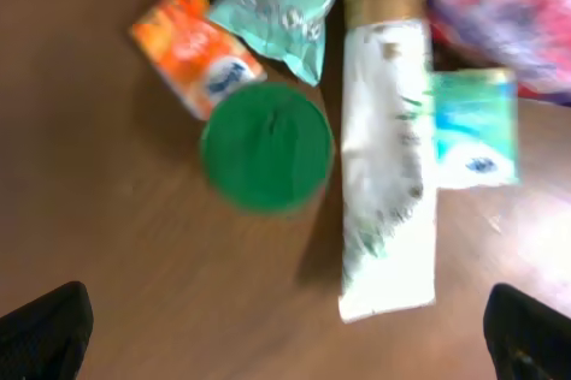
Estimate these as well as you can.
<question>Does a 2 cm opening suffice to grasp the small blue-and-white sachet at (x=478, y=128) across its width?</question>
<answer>no</answer>
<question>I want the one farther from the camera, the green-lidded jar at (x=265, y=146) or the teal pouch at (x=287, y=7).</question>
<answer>The teal pouch, by depth.</answer>
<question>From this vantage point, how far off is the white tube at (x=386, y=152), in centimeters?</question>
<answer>26.1 cm, roughly.</answer>
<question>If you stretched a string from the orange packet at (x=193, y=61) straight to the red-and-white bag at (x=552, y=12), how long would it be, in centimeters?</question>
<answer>Around 22.0 cm.</answer>
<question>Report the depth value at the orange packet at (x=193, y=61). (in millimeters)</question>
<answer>That's 263 mm.</answer>
